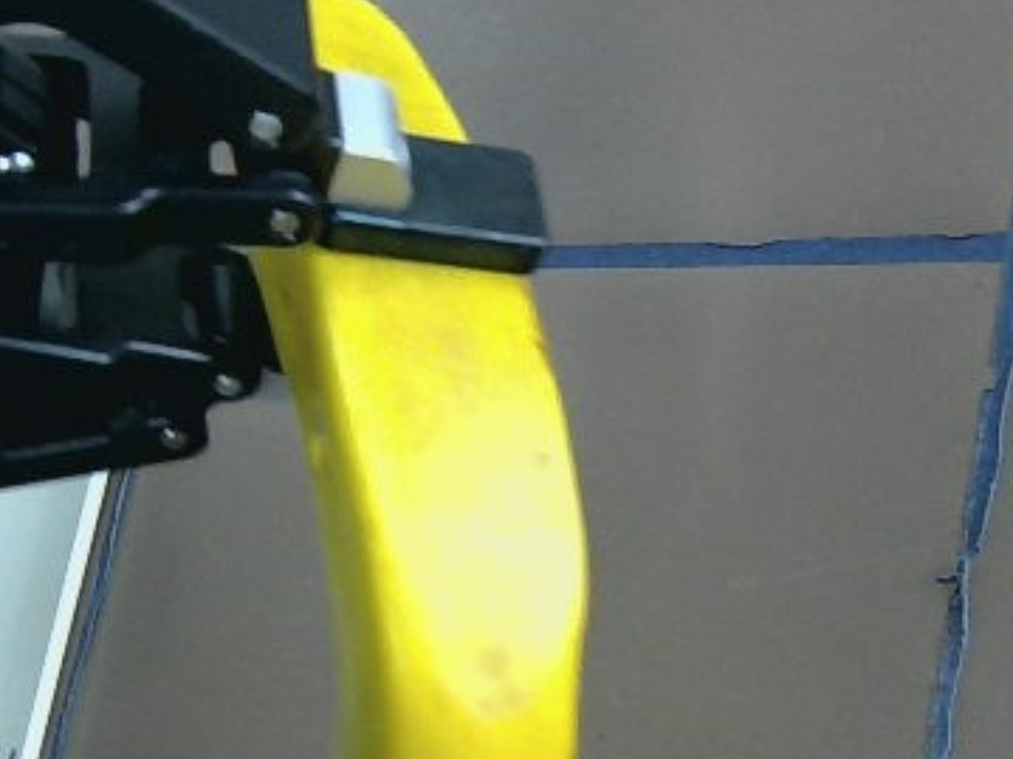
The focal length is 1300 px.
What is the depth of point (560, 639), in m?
0.193
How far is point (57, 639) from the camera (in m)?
0.627
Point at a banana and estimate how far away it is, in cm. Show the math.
Pixel: (419, 373)
Edges: (333, 607), (584, 595)
Span in the image = sqrt((584 - 333)^2 + (607 - 595)^2) = 251 px
Real span: about 3.7 cm
Distance from the camera = focal length * real span / span in the image = 1300 * 3.7 / 251 = 19.2 cm
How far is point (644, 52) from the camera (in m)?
0.525
